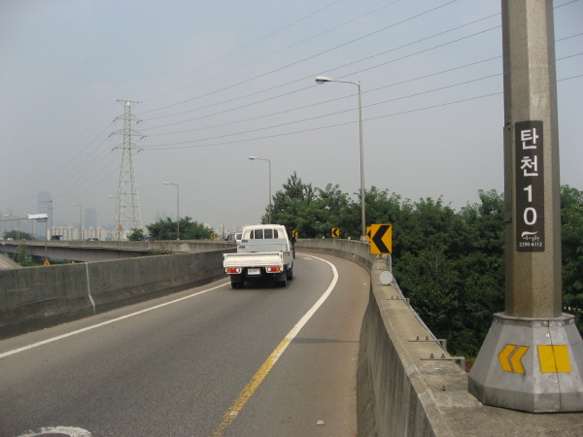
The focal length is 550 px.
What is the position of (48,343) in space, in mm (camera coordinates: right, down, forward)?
(-4182, 2145, 9500)

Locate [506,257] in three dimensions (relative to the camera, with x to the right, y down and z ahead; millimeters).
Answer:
(1303, 238, 3348)

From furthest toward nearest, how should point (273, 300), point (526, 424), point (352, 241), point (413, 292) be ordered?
point (413, 292), point (352, 241), point (273, 300), point (526, 424)

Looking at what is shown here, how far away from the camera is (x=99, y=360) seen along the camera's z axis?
830 cm

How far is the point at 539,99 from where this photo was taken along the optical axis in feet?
10.8

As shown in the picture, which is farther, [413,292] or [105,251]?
[105,251]

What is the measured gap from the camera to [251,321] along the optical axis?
1212cm

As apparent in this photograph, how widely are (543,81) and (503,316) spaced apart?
1431 millimetres

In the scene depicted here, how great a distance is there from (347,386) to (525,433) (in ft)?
15.3

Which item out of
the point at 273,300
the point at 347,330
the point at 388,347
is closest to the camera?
the point at 388,347

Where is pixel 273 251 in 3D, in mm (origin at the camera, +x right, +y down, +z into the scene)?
(-691, 1251, 21250)

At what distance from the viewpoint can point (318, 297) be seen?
1669 centimetres

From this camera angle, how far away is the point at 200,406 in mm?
6246

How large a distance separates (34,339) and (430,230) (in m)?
51.1

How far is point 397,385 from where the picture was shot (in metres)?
3.96

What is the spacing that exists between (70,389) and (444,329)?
47.0 meters

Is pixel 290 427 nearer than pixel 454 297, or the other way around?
pixel 290 427

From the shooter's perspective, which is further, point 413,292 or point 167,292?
point 413,292

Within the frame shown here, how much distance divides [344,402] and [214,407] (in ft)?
5.16

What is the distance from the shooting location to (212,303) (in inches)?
607

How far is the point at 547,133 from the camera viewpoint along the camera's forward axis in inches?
128

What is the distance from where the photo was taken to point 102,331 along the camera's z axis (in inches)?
420

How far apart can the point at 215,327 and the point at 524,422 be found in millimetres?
8954
